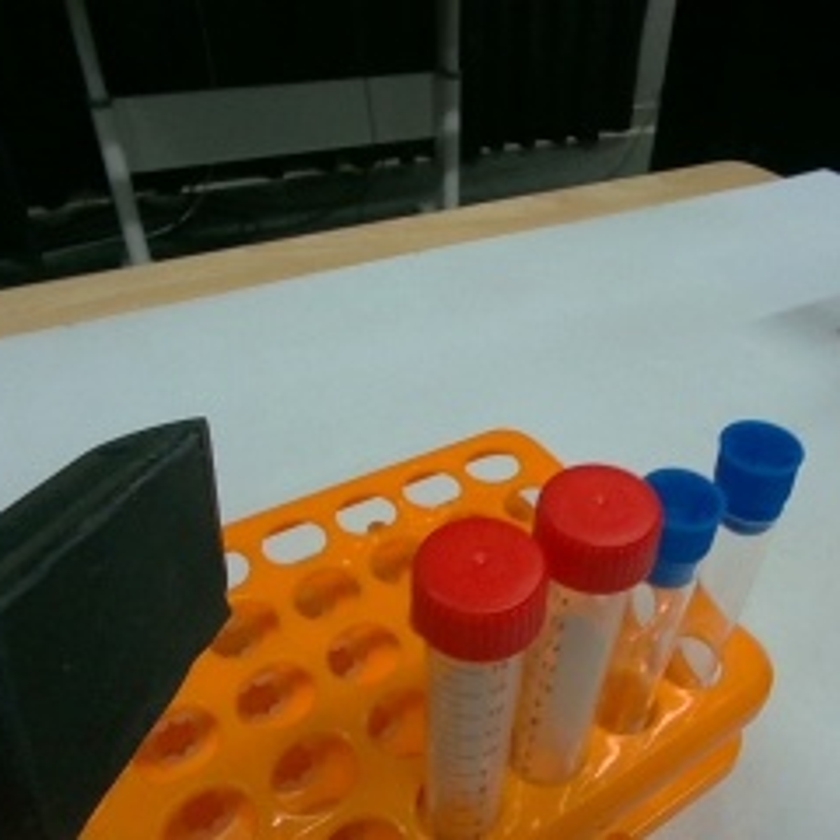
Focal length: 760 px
Operator: How far is the orange plastic rack at (281, 750) from me, looking through this camera? Tell me briefly.
Robot: About 16.7 cm from the camera.
Operator: how wide the red cap at (477, 607) is? Answer in a sentence.
Robot: It measures about 1.9 cm.
Operator: Give me the range from the camera to the red cap at (477, 607). Tell me briefly.
Robot: Close to 10.8 cm.
